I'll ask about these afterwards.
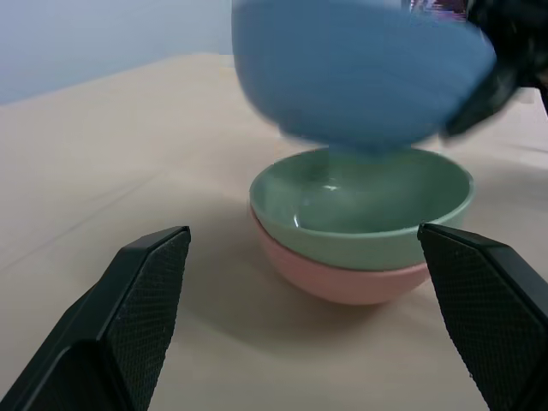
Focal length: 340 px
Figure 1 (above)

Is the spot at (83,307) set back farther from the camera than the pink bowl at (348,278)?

no

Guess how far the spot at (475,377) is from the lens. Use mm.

74 millimeters

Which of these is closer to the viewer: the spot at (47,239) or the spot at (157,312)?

the spot at (157,312)

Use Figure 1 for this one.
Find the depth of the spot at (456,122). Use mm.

163 millimeters

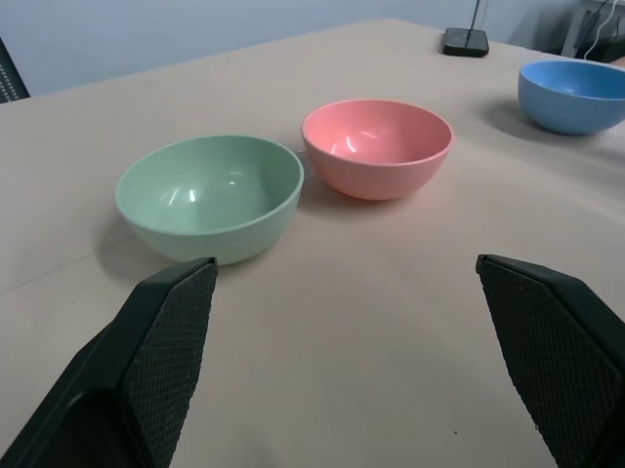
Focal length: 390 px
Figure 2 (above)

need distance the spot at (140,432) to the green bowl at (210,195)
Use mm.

289 millimeters

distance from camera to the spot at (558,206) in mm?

337 millimeters

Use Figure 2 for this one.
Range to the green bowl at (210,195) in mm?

334 millimeters

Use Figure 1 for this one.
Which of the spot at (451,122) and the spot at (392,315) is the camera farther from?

the spot at (392,315)

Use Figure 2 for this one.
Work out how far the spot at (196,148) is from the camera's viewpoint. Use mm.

335 millimeters

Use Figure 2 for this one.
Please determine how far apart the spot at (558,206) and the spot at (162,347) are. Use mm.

366 millimeters

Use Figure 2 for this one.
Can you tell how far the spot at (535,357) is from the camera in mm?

77 millimeters

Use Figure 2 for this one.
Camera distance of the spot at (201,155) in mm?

340 millimeters

